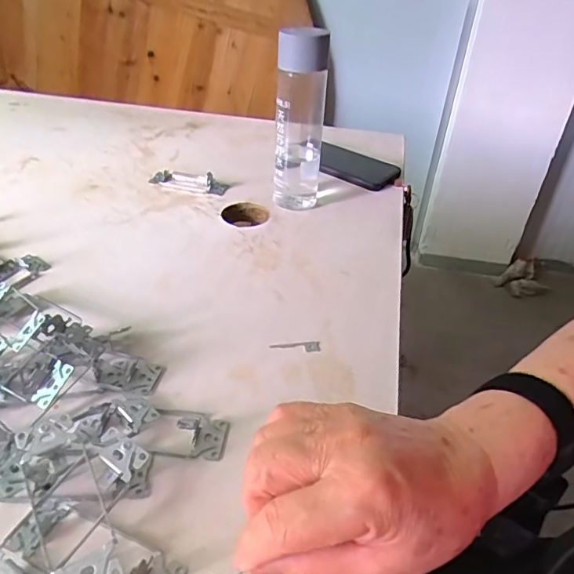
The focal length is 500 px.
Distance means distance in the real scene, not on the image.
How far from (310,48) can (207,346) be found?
1.043ft

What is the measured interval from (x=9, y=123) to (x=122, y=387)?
617 mm

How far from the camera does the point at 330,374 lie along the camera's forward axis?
41.3 cm

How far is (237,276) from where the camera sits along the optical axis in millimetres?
512

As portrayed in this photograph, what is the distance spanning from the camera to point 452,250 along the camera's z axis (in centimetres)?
163.4

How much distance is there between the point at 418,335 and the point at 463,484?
1228 millimetres

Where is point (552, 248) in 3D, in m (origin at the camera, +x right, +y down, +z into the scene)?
(0.864, -0.124, 1.617)

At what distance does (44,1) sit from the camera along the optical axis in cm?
133.1

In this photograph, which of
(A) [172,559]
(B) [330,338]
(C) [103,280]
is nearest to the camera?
(A) [172,559]

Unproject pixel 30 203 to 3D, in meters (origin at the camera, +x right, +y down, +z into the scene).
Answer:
(-0.311, -0.102, 0.604)

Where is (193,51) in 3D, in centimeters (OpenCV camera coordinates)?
(-26.1, -65.7, 138.5)

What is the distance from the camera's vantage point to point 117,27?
1.367 meters

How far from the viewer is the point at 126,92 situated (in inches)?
57.35

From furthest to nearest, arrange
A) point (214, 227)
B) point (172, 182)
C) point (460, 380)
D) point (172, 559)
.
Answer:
point (460, 380) → point (172, 182) → point (214, 227) → point (172, 559)

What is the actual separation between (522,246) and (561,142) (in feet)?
1.165

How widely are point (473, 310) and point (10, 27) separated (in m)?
1.586

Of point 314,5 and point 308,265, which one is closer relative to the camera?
point 308,265

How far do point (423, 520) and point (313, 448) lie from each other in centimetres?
6.0

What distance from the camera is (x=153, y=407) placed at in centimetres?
36.8

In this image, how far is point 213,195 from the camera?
0.641 metres

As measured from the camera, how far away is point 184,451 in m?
0.342

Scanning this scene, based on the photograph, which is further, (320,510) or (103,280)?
(103,280)

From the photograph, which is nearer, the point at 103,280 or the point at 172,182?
the point at 103,280
